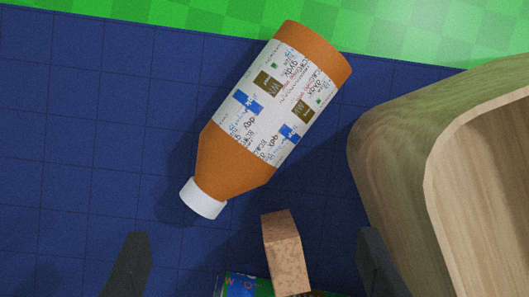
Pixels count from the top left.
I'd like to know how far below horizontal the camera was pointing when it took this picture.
around 83°
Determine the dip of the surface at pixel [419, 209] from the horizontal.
around 90°
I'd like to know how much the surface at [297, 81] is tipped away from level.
around 2°
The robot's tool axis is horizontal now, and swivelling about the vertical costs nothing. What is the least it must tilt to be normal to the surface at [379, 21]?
around 90°
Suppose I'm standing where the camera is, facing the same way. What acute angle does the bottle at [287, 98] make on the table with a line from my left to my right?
around 53°
